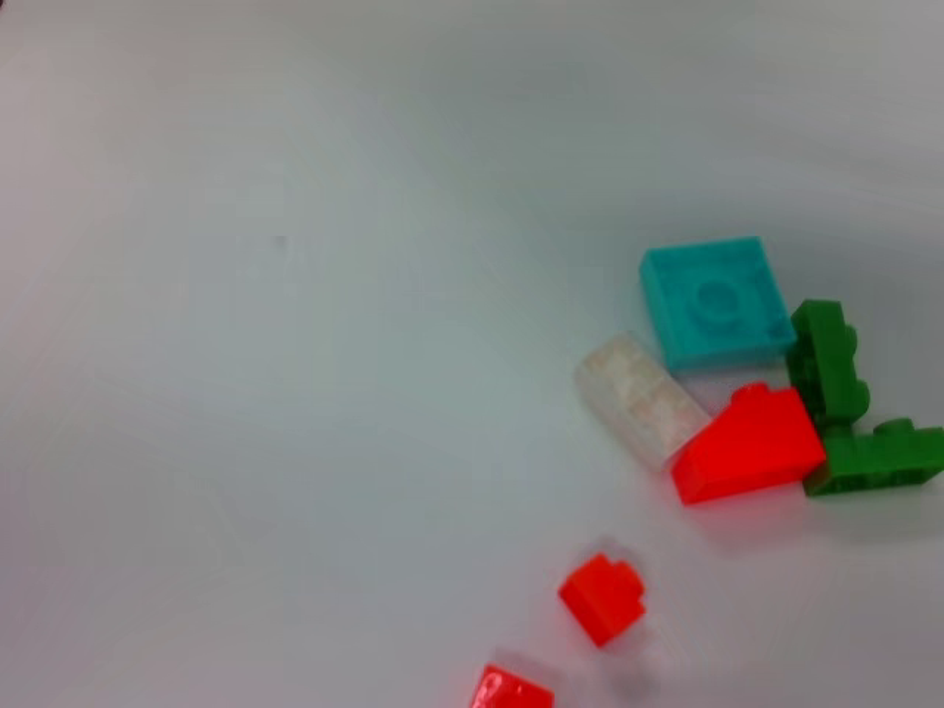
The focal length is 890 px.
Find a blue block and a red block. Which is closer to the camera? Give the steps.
Blue block: at (713, 295), depth ≈ 23.0 cm
Red block: at (761, 443), depth ≈ 20.9 cm
Comparison: 20.9 < 23.0
Answer: red block
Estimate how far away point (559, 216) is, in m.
0.251
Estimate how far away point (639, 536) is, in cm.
21.2
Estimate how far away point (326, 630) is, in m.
0.195
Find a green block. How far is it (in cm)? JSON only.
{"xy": [900, 456], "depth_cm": 21.2}
